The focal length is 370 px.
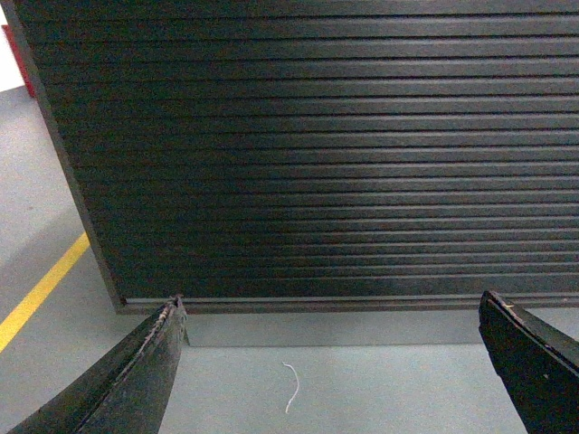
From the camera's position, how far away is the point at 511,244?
22.77 inches

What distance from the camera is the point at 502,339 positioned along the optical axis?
0.089 meters

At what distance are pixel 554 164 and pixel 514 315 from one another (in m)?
0.541

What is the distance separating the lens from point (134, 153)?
19.58 inches

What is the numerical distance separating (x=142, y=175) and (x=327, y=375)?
0.497 metres

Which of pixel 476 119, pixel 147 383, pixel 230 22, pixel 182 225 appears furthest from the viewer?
pixel 182 225

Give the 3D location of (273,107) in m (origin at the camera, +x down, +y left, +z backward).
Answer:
(-0.151, 0.030, -0.465)

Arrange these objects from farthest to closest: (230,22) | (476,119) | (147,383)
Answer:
(476,119) → (230,22) → (147,383)

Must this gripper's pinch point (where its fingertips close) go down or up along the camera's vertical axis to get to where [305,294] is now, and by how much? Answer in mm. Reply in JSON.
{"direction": "down", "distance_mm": 98}

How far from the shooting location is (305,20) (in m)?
0.415

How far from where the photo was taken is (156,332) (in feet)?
0.273

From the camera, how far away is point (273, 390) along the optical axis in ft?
2.231

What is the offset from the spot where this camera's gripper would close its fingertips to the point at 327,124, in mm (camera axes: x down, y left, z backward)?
(-155, -32, -378)

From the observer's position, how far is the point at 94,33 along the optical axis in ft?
1.380

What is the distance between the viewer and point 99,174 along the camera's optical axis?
0.513m

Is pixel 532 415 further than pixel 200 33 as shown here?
No

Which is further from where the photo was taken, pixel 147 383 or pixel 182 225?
pixel 182 225

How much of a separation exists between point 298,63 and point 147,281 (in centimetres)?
42.6

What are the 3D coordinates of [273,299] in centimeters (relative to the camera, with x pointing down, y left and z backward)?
(13.4, 4.1, -64.5)

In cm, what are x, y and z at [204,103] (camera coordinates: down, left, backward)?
(-15.5, 11.7, -46.3)

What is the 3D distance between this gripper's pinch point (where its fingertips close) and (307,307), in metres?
0.556

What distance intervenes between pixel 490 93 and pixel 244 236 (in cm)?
39.4

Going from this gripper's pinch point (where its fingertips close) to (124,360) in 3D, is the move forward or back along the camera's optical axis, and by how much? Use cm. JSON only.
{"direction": "back", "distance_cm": 2.6}

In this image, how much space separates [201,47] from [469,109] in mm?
346

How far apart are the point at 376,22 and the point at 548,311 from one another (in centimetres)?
64.4

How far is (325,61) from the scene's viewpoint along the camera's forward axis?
43.9 cm

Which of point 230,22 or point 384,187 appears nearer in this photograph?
point 230,22
